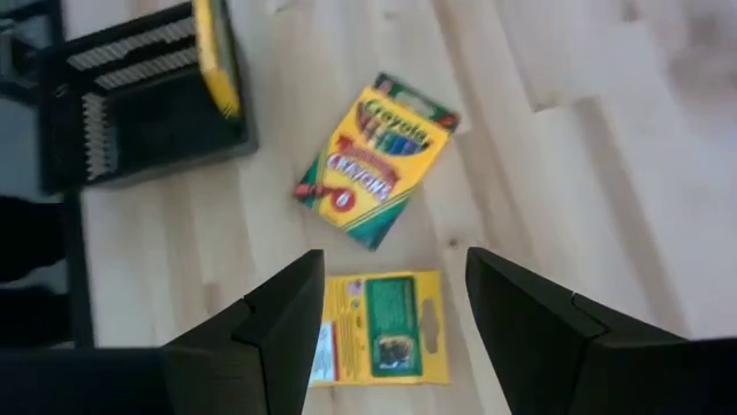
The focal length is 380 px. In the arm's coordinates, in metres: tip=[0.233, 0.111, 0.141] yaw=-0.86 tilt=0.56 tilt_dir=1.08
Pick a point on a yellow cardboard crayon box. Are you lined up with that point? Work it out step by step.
Yellow cardboard crayon box: at (382, 329)
Where the gripper would land: (432, 270)
Offset right in the picture: about -0.034 m
Offset up in the picture: about -0.038 m
Picture right, in the arm's axes = (cos(yaw), sin(yaw)) = (cos(-0.86), sin(-0.86)) = (0.652, -0.758)
Picture up, in the arm's axes = (-sin(yaw), cos(yaw)) = (0.758, 0.652)
Move = offset right * picture right + offset up * picture up = -0.034 * (0.652, -0.758) + (-0.038) * (0.758, 0.652) = (-0.051, 0.001) m
Goal = tip + move = (0.233, 0.111) + (-0.051, 0.001) = (0.182, 0.112) m
Distance to move = sqrt((-0.051)^2 + 0.001^2) = 0.051 m
Lined up (within 0.02 m)? 0.051 >= 0.02, so no
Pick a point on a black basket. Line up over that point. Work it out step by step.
Black basket: at (131, 119)
Where the gripper would land: (432, 270)
Offset right in the picture: about -0.244 m
Offset up in the picture: about 0.123 m
Picture right, in the arm's axes = (cos(yaw), sin(yaw)) = (cos(-0.86), sin(-0.86)) = (0.652, -0.758)
Picture up, in the arm's axes = (-sin(yaw), cos(yaw)) = (0.758, 0.652)
Move = offset right * picture right + offset up * picture up = -0.244 * (0.652, -0.758) + 0.123 * (0.758, 0.652) = (-0.066, 0.265) m
Goal = tip + move = (0.233, 0.111) + (-0.066, 0.265) = (0.167, 0.376) m
Distance to move = sqrt((-0.066)^2 + 0.265^2) = 0.273 m
Lined up before moving (within 0.02 m)? 0.273 >= 0.02, so no
